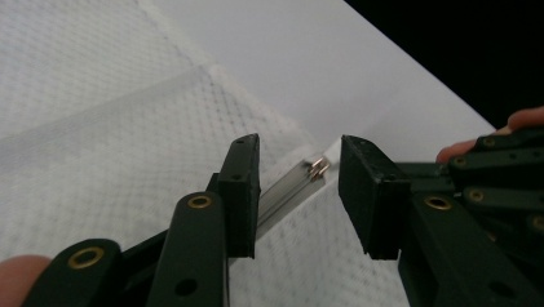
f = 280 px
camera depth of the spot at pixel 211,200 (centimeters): 7.5
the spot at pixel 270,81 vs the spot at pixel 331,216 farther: spot at pixel 270,81
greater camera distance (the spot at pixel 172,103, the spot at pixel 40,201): spot at pixel 172,103
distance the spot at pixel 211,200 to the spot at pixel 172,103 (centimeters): 12.0
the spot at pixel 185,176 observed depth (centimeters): 15.5
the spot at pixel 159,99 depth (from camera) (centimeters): 17.4
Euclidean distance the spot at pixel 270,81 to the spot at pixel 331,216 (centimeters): 11.1
